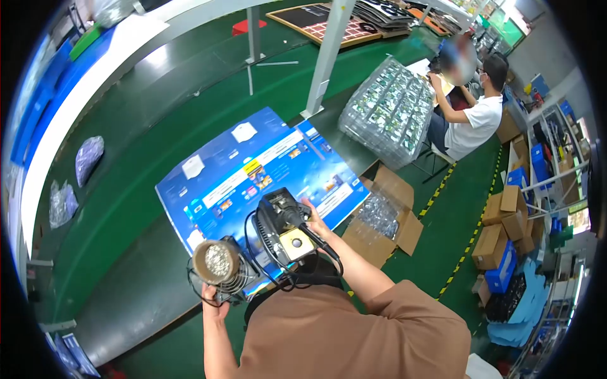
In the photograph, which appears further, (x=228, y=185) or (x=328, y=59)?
(x=228, y=185)

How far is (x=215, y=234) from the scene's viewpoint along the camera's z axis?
577mm

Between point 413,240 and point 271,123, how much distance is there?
138.6cm

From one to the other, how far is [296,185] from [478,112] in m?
1.033

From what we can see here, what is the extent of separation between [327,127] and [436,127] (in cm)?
88.5

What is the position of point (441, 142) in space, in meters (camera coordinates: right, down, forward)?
(0.939, -0.318, 1.077)

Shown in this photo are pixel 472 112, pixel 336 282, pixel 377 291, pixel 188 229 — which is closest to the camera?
pixel 377 291

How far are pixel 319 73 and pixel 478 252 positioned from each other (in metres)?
2.130

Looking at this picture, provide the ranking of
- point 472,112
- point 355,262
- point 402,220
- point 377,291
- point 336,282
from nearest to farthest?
point 377,291
point 355,262
point 336,282
point 472,112
point 402,220

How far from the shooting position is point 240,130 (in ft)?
2.236

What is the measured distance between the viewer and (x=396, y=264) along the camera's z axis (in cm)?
131.4

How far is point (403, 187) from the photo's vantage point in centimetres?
137.2

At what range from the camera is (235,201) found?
24.28 inches

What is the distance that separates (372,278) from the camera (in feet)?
1.293

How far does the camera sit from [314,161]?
69.3 centimetres

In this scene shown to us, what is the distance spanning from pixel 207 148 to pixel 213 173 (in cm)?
11.3

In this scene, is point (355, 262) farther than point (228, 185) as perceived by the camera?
No

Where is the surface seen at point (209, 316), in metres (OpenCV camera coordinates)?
(-0.221, 0.299, 0.343)

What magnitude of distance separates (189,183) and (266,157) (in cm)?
29.5

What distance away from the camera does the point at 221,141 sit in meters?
0.664

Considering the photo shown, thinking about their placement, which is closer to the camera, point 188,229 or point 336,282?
point 336,282

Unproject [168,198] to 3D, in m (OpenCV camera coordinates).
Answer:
(-0.490, 0.034, 0.577)

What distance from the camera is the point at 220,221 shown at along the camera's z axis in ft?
1.949
